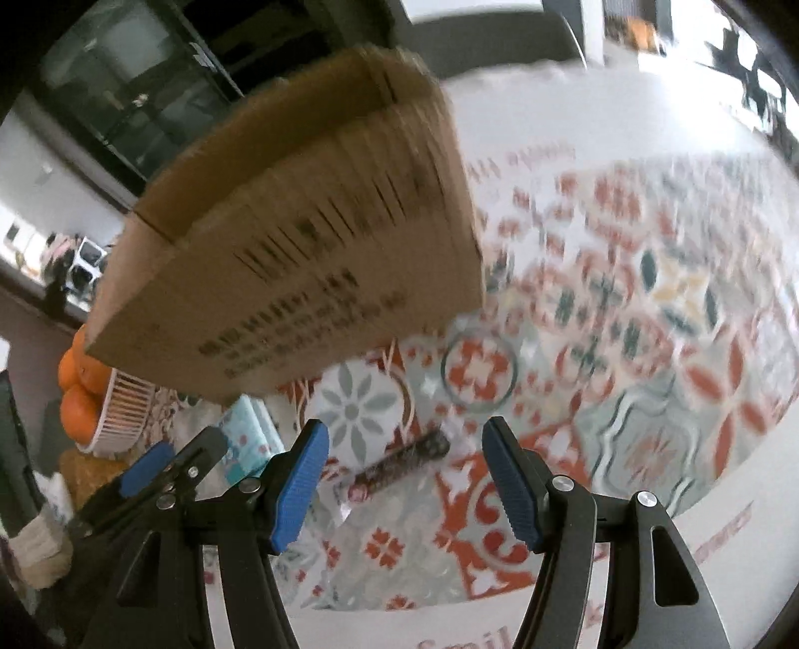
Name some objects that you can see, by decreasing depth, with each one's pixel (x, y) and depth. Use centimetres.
light blue tissue pack: [252, 438], 19.6 cm
clear plastic snack packet: [445, 444], 17.3 cm
cardboard box: [328, 220], 10.4 cm

